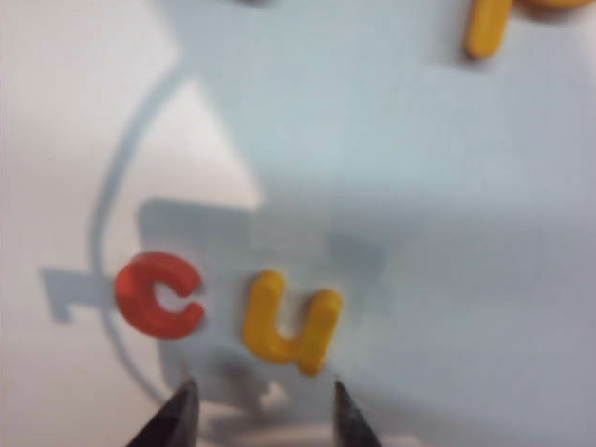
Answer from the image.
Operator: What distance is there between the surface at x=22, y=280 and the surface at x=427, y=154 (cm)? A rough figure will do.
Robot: 12 cm
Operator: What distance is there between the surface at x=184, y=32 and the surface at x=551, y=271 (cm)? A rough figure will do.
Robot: 9 cm
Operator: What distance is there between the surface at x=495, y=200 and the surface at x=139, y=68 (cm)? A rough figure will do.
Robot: 8 cm
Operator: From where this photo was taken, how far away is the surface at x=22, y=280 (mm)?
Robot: 126 mm
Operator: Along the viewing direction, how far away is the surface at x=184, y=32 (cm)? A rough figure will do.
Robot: 9 cm
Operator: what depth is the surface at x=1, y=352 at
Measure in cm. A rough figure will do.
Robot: 14 cm
